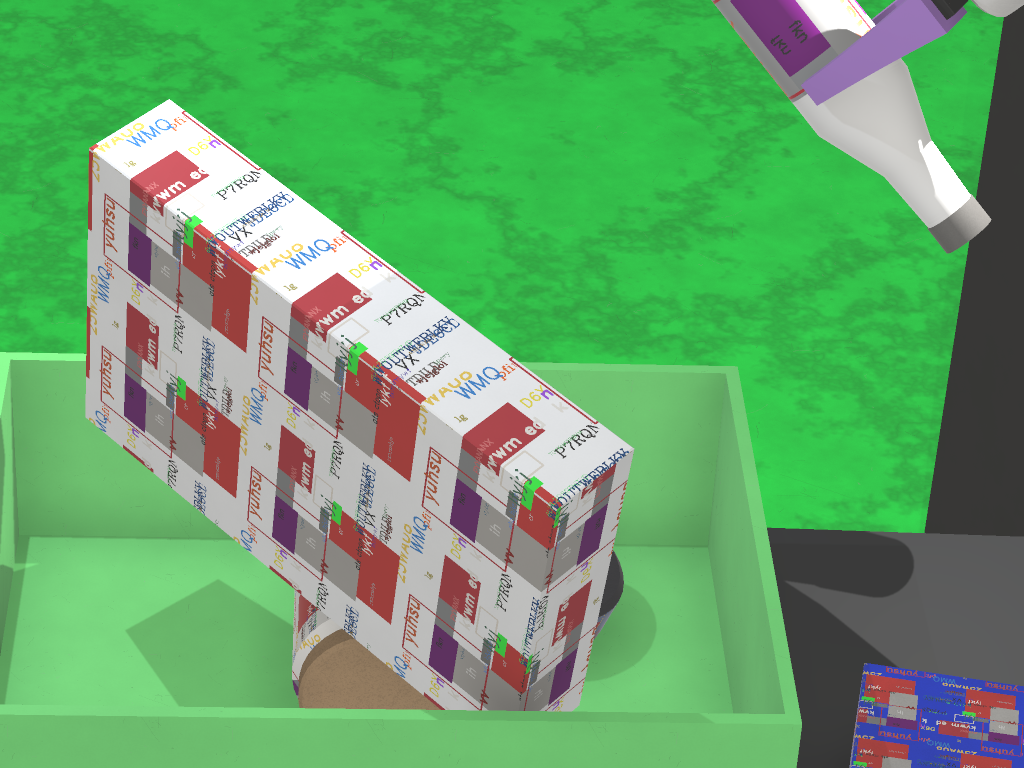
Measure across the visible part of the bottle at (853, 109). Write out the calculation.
True size ≈ 5.8 cm
Edge pixels: (820, 136), (907, 67)
Apparent size = √((907 - 820)² + (136 - 67)²) = 111 px
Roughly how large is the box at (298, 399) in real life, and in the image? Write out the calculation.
True size ≈ 31.0 cm
Edge pixels: (88, 241), (596, 623)
Apparent size = √((596 - 88)² + (623 - 241)²) = 636 px
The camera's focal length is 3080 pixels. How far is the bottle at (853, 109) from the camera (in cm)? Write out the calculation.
Distance = focal length · true size / apparent size = 3080 · 5.8 / 111 = 160.9 cm
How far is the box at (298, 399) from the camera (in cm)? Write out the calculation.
Distance = focal length · true size / apparent size = 3080 · 31.0 / 636 = 150.1 cm
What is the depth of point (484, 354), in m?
1.391
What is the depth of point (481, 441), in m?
1.356
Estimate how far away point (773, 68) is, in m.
1.636
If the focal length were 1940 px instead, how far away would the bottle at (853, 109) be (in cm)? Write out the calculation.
Distance = focal length · true size / apparent size = 1940 · 5.8 / 111 = 101.4 cm
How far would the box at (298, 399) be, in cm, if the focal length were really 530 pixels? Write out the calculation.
Distance = focal length · true size / apparent size = 530 · 31.0 / 636 = 25.8 cm
